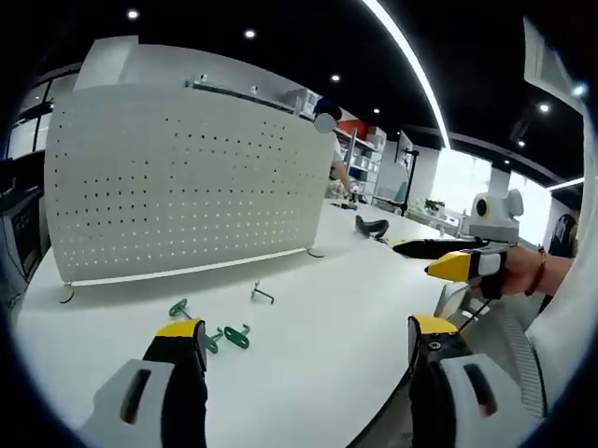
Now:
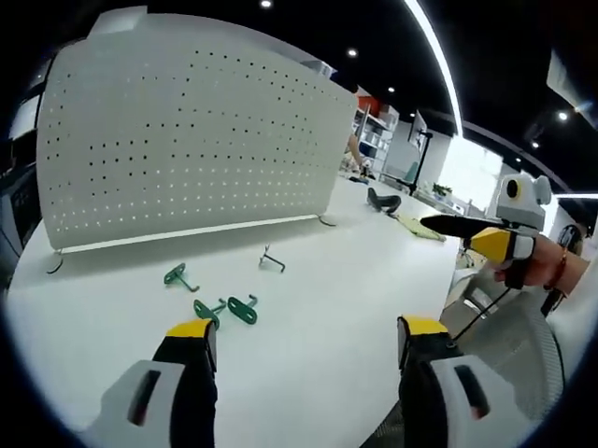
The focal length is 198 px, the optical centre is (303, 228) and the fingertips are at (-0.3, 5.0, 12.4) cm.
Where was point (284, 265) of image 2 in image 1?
[273, 298]
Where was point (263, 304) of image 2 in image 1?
[255, 333]
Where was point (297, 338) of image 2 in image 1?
[285, 360]
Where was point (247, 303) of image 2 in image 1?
[241, 331]
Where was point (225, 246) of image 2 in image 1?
[219, 283]
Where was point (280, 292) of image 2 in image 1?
[272, 322]
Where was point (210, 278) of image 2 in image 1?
[208, 311]
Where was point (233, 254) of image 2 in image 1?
[226, 290]
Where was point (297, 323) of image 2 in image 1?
[286, 348]
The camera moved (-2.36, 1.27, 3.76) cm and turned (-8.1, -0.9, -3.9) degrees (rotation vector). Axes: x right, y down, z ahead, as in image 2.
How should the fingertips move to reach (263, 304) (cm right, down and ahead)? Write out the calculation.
In image 1: (255, 333)
Lens distortion: too large to triangulate
Depth ≈ 25.3 cm
Right of the camera ≈ -5.4 cm
Down from the camera ≈ 10.4 cm
From the fingertips = (right, down, depth) - fingertips = (-5.4, 10.4, 25.3) - (-0.3, 5.0, 12.4) = (-5.1, 5.4, 12.9) cm
Between the fingers? no
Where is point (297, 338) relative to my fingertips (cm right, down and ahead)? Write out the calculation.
In image 1: (285, 360)
Lens distortion: too large to triangulate
Depth ≈ 21.6 cm
Right of the camera ≈ -0.7 cm
Down from the camera ≈ 13.4 cm
From the fingertips = (right, down, depth) - fingertips = (-0.7, 13.4, 21.6) - (-0.3, 5.0, 12.4) = (-0.4, 8.4, 9.2) cm
Between the fingers? no
